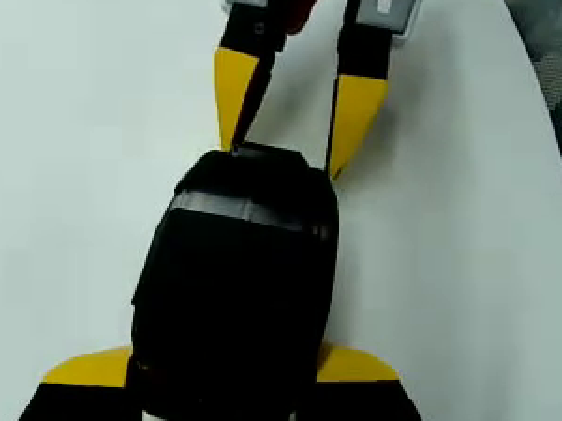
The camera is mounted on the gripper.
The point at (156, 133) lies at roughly 206 mm from the camera.
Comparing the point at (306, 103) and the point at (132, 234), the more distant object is the point at (306, 103).
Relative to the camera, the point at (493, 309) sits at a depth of 176 mm.
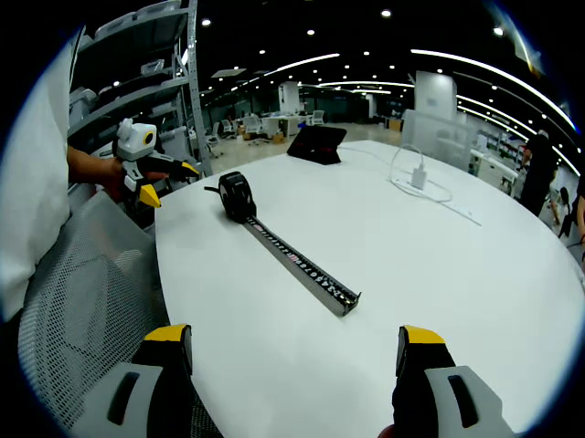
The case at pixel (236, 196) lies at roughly 325 mm from the camera.
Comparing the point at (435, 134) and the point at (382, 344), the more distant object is the point at (435, 134).
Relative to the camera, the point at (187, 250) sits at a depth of 291 mm.
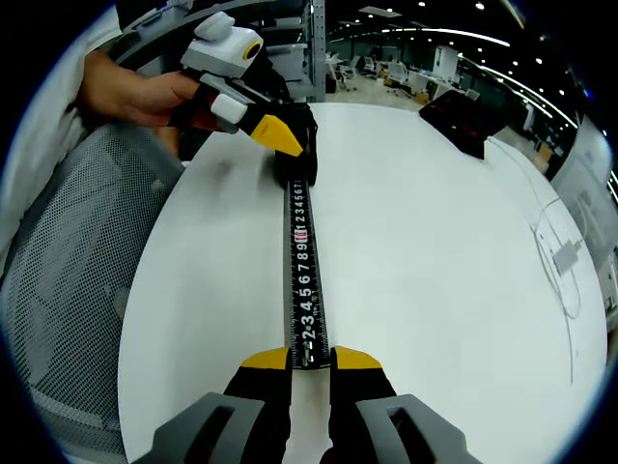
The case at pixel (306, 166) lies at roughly 206 mm from the camera.
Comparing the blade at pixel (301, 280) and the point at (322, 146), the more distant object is the point at (322, 146).
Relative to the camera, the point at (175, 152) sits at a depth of 689 mm.
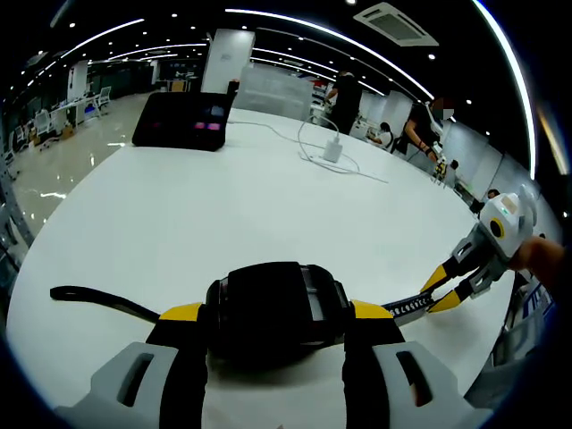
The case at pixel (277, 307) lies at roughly 77 mm from the camera.
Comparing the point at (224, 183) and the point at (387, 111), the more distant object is the point at (387, 111).
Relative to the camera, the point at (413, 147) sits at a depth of 1226 mm.
